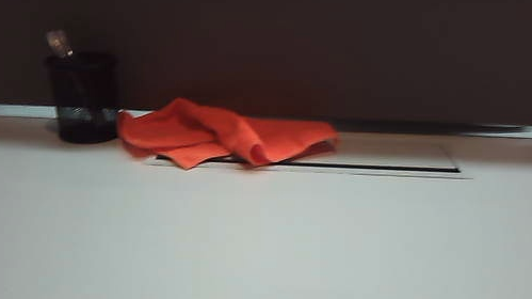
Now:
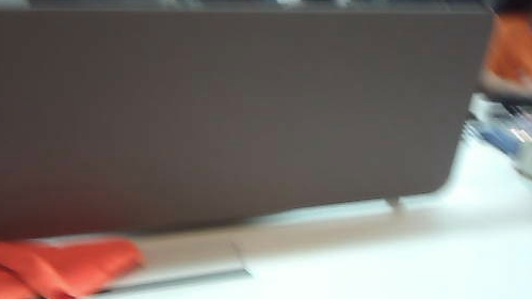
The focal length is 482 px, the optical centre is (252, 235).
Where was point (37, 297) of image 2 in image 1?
[235, 157]
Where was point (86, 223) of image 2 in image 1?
[289, 103]
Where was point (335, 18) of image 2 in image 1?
out of view
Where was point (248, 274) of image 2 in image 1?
[462, 173]
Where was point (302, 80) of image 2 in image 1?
out of view
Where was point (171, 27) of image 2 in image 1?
out of view
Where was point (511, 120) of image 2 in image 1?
out of view
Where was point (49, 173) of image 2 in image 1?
[265, 39]
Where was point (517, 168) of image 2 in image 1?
out of view
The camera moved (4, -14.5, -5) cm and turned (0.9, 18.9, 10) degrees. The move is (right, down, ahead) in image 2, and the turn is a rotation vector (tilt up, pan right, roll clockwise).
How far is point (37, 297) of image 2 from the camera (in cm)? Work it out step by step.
Same point in image 1: (235, 157)
Lens distortion: small
With the camera's turn undone = (235, 157) rotated by (-0.9, -18.9, -10) degrees = (55, 178)
Shift in y = 178 - 297 = -119 px
Pixels from centre = 178 - 235 = -57 px
Depth = (focal length × move down - pixels from centre × move ahead) / shift = (482 × (-14.5) - (-57) × (-5)) / (-119) = (-6989 - 285) / (-119) = -7274 / (-119) = 61.1 cm
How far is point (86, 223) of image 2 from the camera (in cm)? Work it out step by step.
Same point in image 1: (289, 103)
Lens distortion: small
With the camera's turn undone = (289, 103) rotated by (-0.9, -18.9, -10) degrees = (104, 116)
Shift in y = 116 - 223 = -107 px
Pixels from centre = 116 - 235 = -119 px
Depth = (focal length × move down - pixels from centre × move ahead) / shift = (482 × (-14.5) - (-119) × (-5)) / (-107) = (-6989 - 595) / (-107) = -7584 / (-107) = 70.9 cm
